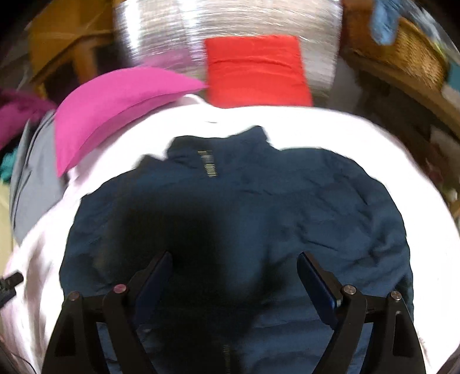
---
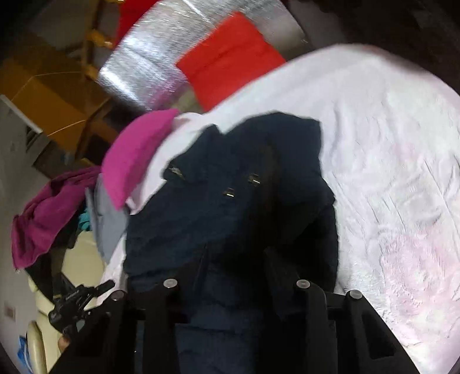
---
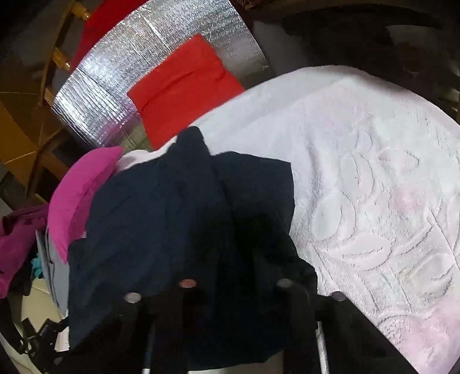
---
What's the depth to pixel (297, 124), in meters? I'd estimate 0.258 metres.
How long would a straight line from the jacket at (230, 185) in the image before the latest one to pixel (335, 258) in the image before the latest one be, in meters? Approximately 0.164 metres.
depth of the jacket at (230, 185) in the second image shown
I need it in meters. I'd estimate 0.252 metres.
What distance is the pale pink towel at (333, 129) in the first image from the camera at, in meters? Around 0.419 metres.
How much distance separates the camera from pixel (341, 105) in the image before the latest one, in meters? I'd estimate 0.234 metres.
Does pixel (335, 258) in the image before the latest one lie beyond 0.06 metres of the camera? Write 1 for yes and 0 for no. 1
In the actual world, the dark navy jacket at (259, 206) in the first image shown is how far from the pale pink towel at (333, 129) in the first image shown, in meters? About 0.362 metres apart.
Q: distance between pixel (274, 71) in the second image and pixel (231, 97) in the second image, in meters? Best guess: 0.167 metres.
